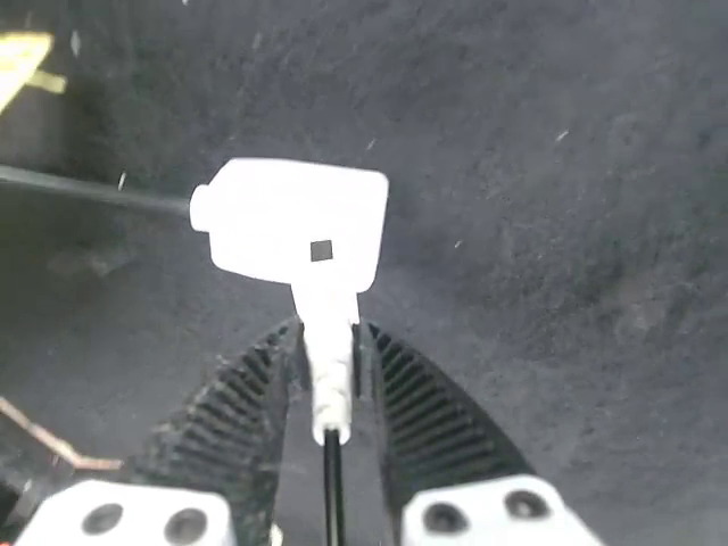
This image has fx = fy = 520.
### Give me the depth of the socket block at pixel column 299, row 228.
5.4 in

### Give me the depth of the white plug at pixel column 329, row 393.
4.7 in

### Give me the depth of pixel column 50, row 480.
10.1 in

### Give me the depth of pixel column 183, row 276.
7.1 in

### Give me the depth of pixel column 653, row 174.
5.6 in

### Give me the depth of pixel column 114, row 287.
7.3 in

### Tell me how far into the scene pixel column 635, row 273 sits, measured from the camera.
6.4 in

